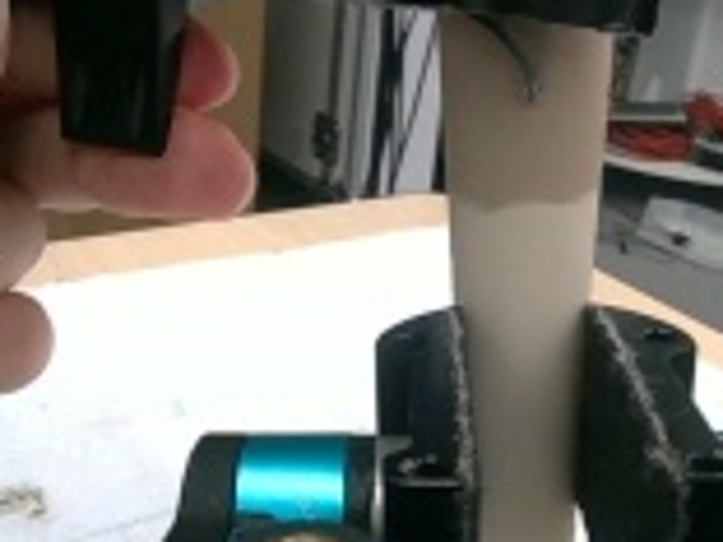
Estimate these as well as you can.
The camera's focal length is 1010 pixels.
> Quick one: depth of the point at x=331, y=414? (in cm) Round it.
43 cm.
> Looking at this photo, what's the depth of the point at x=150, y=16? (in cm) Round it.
16 cm.
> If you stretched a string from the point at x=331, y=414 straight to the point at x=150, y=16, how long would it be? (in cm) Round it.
30 cm.
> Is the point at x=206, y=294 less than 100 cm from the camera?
Yes.
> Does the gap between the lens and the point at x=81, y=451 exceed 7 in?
Yes.
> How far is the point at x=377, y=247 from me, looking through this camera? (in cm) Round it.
62 cm.
